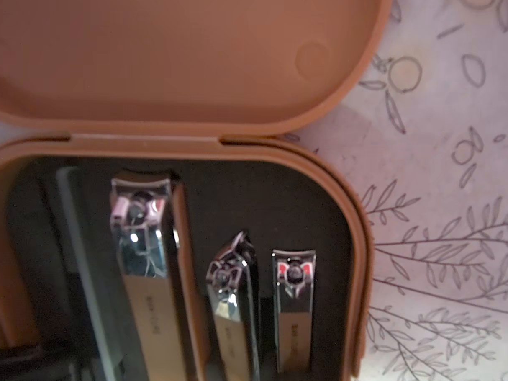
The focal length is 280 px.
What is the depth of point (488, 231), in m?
0.088
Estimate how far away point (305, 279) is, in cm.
8.5
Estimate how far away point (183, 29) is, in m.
0.069
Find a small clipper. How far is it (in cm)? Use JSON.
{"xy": [293, 307], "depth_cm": 8.8}
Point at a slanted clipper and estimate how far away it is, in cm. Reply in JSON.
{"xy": [234, 323], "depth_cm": 8.7}
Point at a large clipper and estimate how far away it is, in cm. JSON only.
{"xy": [152, 289], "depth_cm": 8.1}
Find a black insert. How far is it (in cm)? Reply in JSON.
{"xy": [243, 193], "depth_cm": 7.9}
